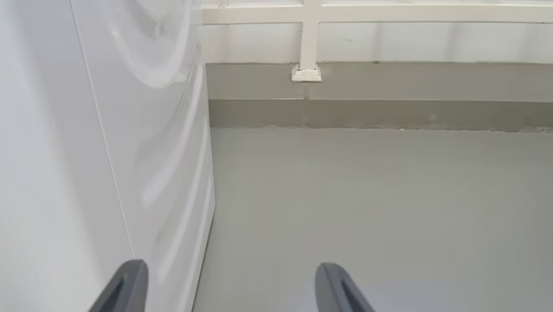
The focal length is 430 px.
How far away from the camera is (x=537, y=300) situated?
23.50 inches

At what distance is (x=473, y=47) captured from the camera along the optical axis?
3.871ft

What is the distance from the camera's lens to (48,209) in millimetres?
226

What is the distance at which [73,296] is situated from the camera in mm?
265

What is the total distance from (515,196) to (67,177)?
792 millimetres

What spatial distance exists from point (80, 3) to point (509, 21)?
98.9 cm

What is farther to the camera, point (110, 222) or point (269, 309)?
point (269, 309)

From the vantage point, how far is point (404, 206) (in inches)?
30.44

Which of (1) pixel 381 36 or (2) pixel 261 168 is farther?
(1) pixel 381 36

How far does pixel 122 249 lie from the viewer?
0.291 metres

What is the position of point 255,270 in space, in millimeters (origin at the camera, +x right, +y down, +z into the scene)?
(-30, 168, 625)

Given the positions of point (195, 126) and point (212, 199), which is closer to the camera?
point (195, 126)

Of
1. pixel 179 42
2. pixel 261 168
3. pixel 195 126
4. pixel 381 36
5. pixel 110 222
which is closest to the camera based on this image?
pixel 110 222

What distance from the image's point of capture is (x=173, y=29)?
1.383ft

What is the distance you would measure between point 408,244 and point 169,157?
0.431 m

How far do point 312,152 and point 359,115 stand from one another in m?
0.146

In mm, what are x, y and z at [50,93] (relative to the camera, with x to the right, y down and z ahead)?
(-109, -31, 199)

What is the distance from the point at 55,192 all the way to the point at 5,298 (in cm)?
11.4

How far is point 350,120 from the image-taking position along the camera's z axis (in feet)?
3.298

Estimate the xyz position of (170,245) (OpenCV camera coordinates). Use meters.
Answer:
(-0.107, 0.089, 0.418)

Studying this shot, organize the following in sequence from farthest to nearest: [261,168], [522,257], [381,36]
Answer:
1. [381,36]
2. [261,168]
3. [522,257]

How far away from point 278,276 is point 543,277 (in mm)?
366

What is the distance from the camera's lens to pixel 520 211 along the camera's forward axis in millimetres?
767
